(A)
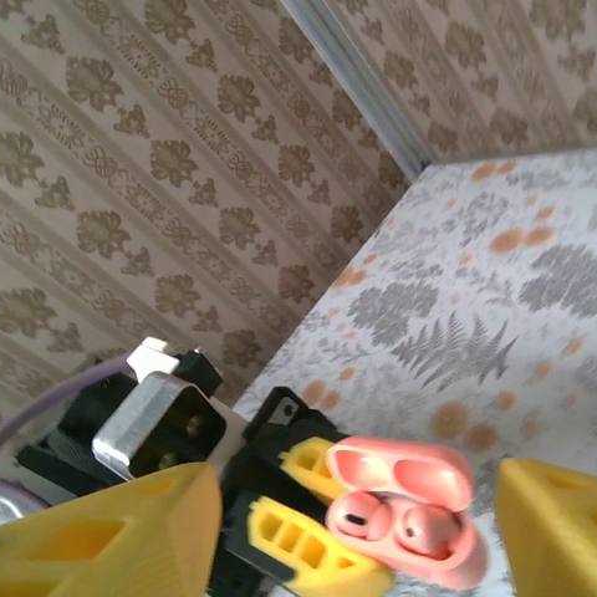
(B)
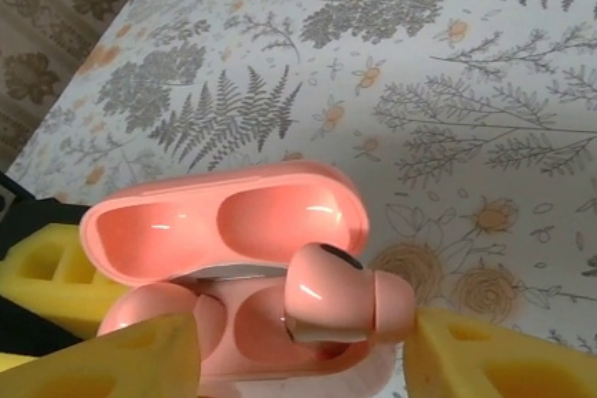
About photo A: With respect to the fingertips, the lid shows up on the right side of the frame.
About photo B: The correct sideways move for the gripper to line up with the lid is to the left.
